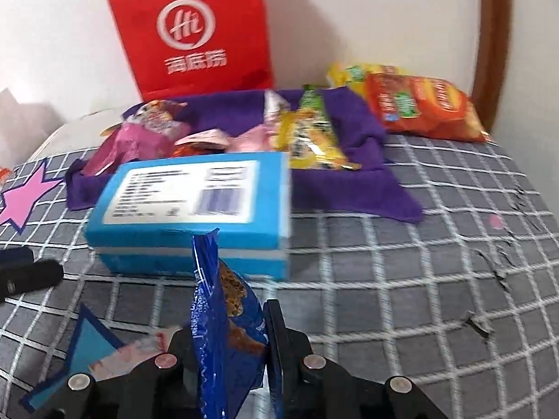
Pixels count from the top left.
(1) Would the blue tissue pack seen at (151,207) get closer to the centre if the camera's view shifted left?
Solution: yes
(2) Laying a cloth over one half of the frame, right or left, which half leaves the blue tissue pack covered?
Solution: left
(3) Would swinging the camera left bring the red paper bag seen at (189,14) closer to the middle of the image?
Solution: yes
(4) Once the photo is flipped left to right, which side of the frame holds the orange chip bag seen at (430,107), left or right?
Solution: left
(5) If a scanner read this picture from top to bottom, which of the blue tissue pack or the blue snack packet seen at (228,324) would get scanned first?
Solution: the blue tissue pack
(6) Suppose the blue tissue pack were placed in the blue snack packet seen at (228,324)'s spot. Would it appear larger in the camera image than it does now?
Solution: yes
